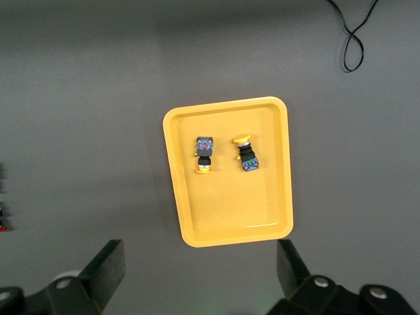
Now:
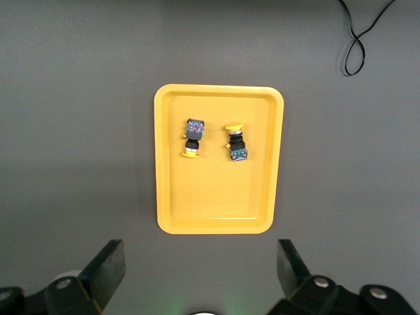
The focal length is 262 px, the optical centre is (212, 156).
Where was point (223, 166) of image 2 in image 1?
[237, 177]
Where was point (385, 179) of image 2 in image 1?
[406, 169]
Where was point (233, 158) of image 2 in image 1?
[245, 168]
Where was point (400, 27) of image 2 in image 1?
[397, 15]
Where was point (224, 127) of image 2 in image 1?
[232, 140]
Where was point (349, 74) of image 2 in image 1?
[350, 70]
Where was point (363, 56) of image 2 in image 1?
[362, 50]
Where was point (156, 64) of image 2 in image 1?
[161, 91]
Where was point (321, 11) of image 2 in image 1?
[311, 14]
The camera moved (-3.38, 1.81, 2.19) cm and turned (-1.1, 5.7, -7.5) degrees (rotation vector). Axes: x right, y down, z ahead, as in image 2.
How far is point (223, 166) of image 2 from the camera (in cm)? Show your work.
Match in image 1: (237, 177)
Lens distortion: small
With the camera's turn undone = (237, 177) rotated by (1.1, -5.7, 7.5) degrees = (208, 173)
Parallax in x = 208 - 223 = -15 px
Pixels from centre = 208 - 212 = -4 px
Depth = (focal length * move right - pixels from centre * move ahead) / parallax = (262 * (-3.38) - (-4) * 2.19) / (-15) = (-885.56 - (-8.76)) / (-15) = -876.8 / (-15) = 58.5 cm
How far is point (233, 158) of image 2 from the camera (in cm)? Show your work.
Match in image 1: (245, 168)
Lens distortion: small
With the camera's turn undone = (245, 168) rotated by (1.1, -5.7, 7.5) degrees = (217, 165)
Parallax in x = 217 - 233 = -16 px
Pixels from centre = 217 - 212 = 5 px
Depth = (focal length * move right - pixels from centre * move ahead) / parallax = (262 * (-3.38) - 5 * 2.19) / (-16) = (-885.56 - 10.95) / (-16) = -896.51 / (-16) = 56.0 cm
